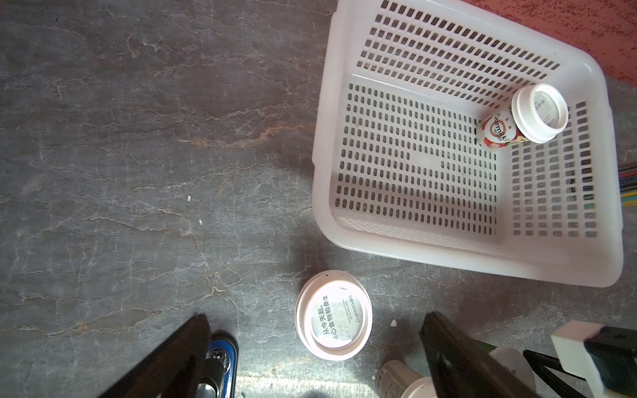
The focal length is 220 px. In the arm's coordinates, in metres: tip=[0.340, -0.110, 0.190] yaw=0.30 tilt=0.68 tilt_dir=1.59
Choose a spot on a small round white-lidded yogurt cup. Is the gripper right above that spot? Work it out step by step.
Small round white-lidded yogurt cup: at (332, 303)
Spot straight below the gripper: (284, 271)
Error right in the image ≈ 0.041 m
Error up in the image ≈ -0.021 m
Image right, in the arm's axes = (cos(yaw), sin(yaw)) = (cos(0.30), sin(0.30)) = (0.955, 0.296)
Image up, in the arm's axes = (-sin(yaw), cos(yaw)) = (-0.296, 0.955)
Move = error right × image right + error up × image up = 0.041 × (0.955, 0.296) + (-0.021) × (-0.296, 0.955) = (0.045, -0.008) m
Target = tip + move = (0.340, -0.110) + (0.045, -0.008) = (0.385, -0.118) m
Distance to move = √(0.045² + (-0.008)²) = 0.046 m
Lined up (within 0.02 m)? 0.046 ≥ 0.02, so no
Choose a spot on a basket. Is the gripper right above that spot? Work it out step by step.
Basket: at (516, 210)
Spot straight below the gripper: (284, 271)
Error right in the image ≈ 0.339 m
Error up in the image ≈ 0.073 m
Image right, in the arm's axes = (cos(yaw), sin(yaw)) = (cos(0.30), sin(0.30)) = (0.955, 0.296)
Image up, in the arm's axes = (-sin(yaw), cos(yaw)) = (-0.296, 0.955)
Move = error right × image right + error up × image up = 0.339 × (0.955, 0.296) + 0.073 × (-0.296, 0.955) = (0.302, 0.170) m
Target = tip + move = (0.340, -0.110) + (0.302, 0.170) = (0.642, 0.060) m
Distance to move = √(0.302² + 0.170²) = 0.347 m
Lined up (within 0.02 m)? 0.347 ≥ 0.02, so no
